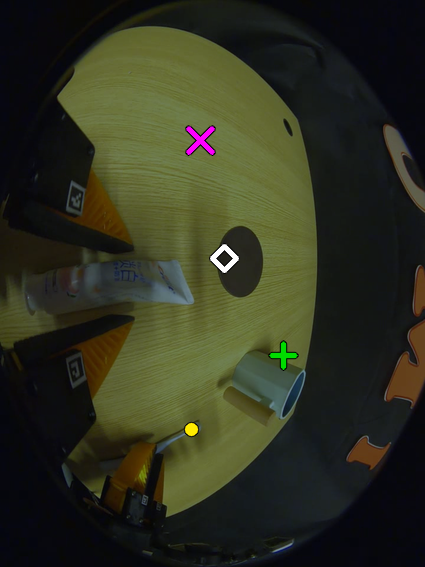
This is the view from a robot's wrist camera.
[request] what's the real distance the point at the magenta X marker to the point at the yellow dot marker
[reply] 350 millimeters
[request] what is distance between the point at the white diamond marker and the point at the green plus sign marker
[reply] 285 millimeters
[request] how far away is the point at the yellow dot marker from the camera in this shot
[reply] 191 millimeters
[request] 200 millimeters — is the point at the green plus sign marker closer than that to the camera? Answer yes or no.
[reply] no
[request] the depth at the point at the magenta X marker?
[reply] 165 millimeters
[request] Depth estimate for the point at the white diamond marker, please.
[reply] 202 millimeters
